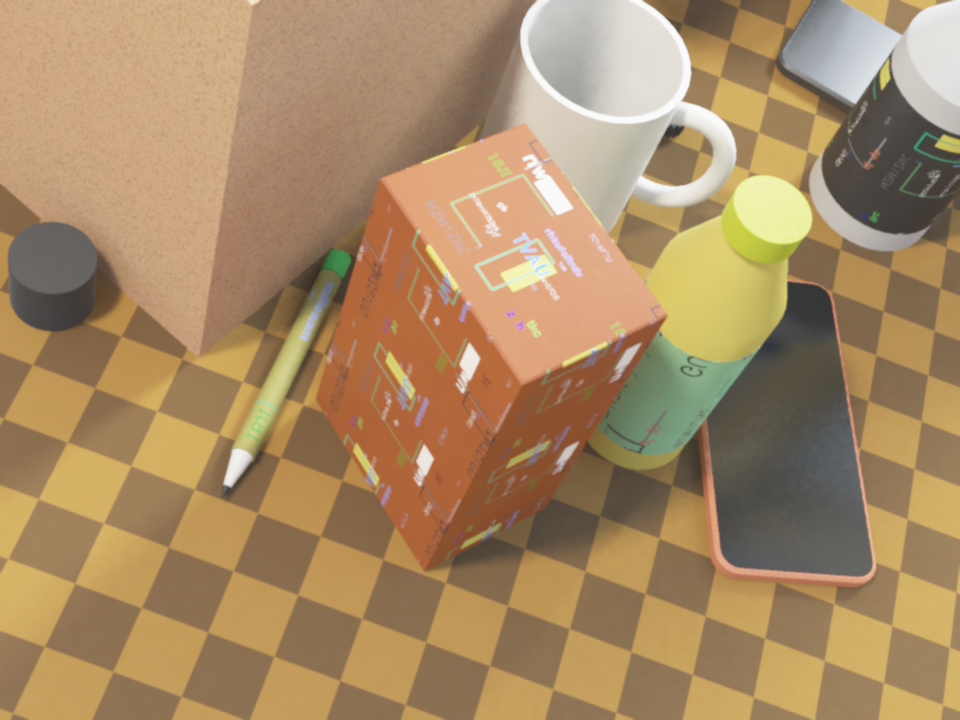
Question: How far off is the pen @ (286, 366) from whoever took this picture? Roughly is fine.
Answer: 65 cm

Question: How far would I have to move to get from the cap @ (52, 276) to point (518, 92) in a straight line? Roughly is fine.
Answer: 21 cm

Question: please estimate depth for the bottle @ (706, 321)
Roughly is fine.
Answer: 58 cm

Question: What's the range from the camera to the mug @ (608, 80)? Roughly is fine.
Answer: 73 cm

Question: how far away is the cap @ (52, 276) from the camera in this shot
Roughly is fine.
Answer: 62 cm

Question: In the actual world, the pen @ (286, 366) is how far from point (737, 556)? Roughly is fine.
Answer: 21 cm

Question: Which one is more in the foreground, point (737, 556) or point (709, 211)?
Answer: Point (737, 556)

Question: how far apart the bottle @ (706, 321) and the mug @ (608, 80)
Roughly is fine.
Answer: 19 cm

